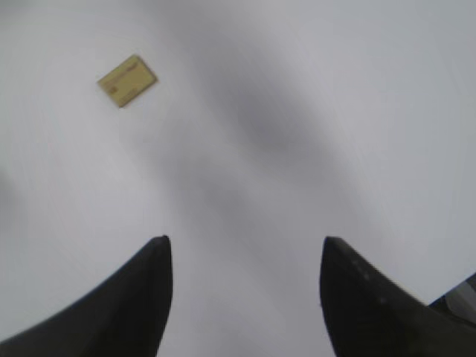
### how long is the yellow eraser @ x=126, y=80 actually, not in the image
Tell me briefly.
In the real world, the longest dimension of the yellow eraser @ x=126, y=80 is about 32 millimetres.

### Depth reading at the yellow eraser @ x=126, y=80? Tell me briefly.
Relative to the camera, the yellow eraser @ x=126, y=80 sits at a depth of 246 millimetres.

